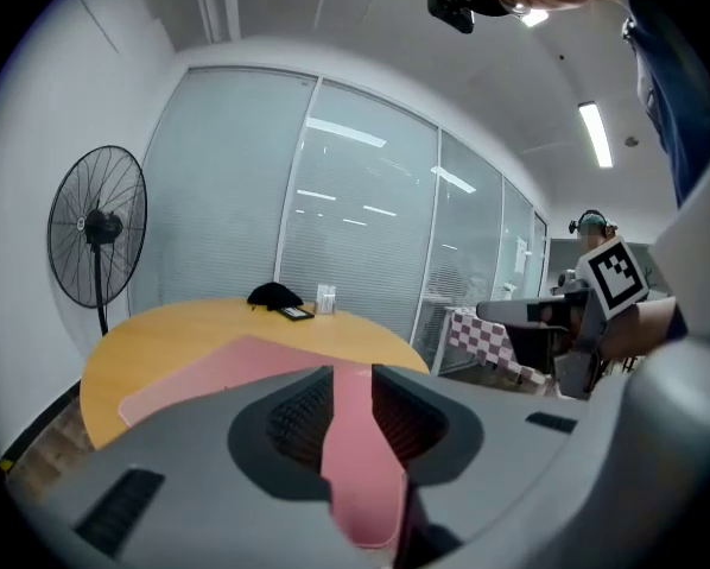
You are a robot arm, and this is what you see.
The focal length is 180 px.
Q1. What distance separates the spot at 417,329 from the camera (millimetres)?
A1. 1405 millimetres

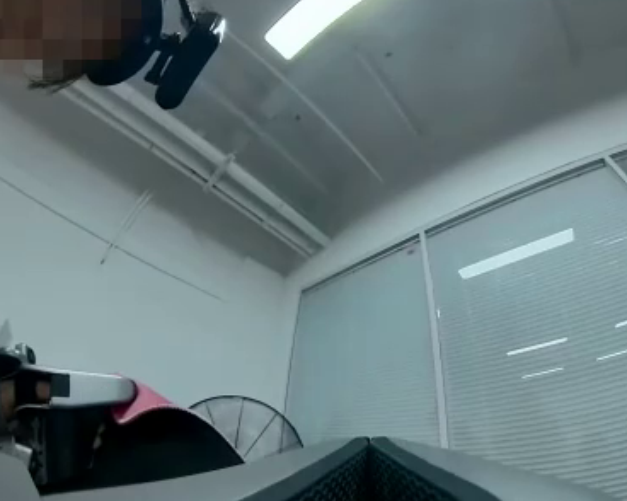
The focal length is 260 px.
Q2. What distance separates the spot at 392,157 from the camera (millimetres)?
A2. 2101 millimetres

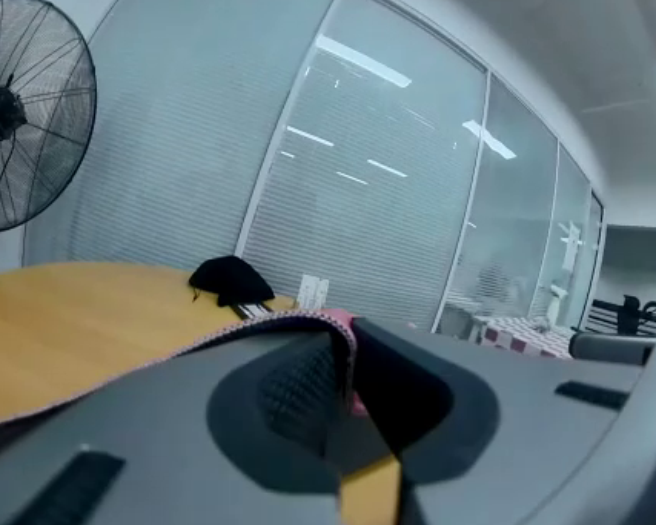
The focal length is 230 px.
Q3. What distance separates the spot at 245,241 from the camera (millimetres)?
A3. 865 millimetres

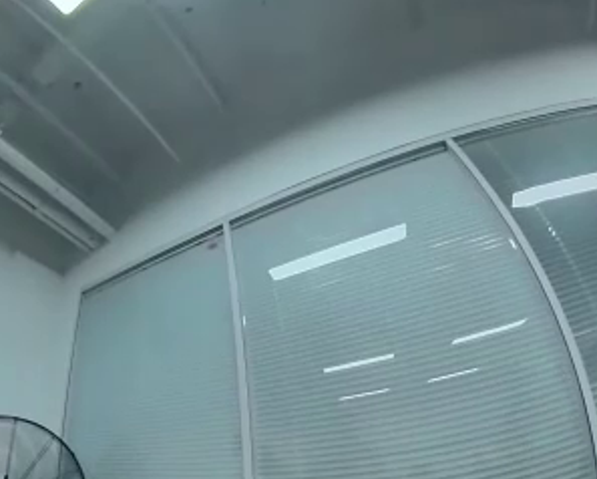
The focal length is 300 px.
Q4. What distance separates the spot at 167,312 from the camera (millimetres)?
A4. 1250 millimetres

